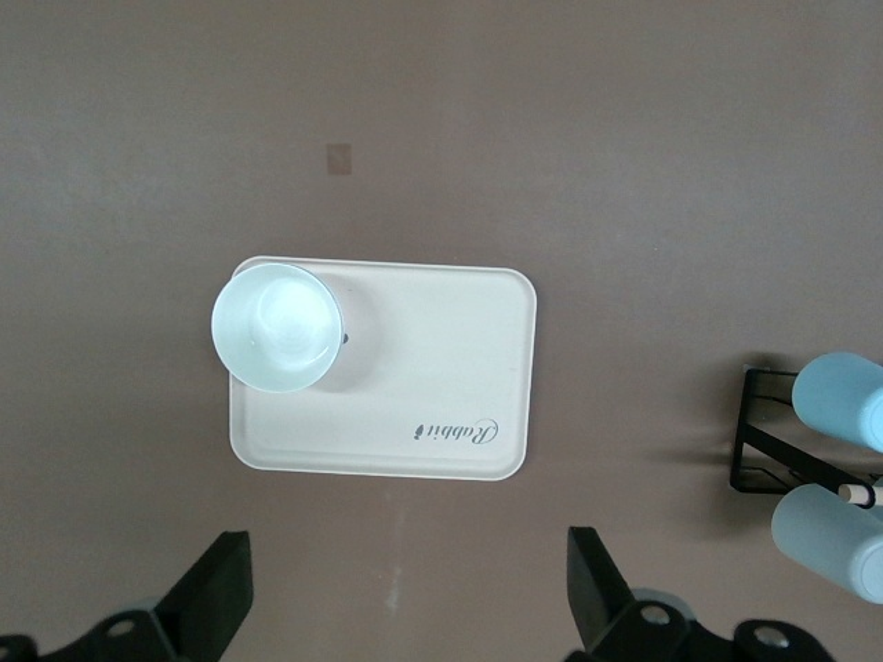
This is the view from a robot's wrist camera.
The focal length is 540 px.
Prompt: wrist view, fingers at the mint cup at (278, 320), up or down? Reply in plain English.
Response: Needs to go up.

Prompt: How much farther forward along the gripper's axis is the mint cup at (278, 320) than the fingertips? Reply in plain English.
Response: Approximately 37.3 centimetres.

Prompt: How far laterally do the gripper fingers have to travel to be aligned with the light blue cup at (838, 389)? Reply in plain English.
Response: It comes to 32.8 centimetres right.

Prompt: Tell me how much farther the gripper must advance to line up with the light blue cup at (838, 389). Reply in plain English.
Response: 26.7 centimetres in the pointing direction.

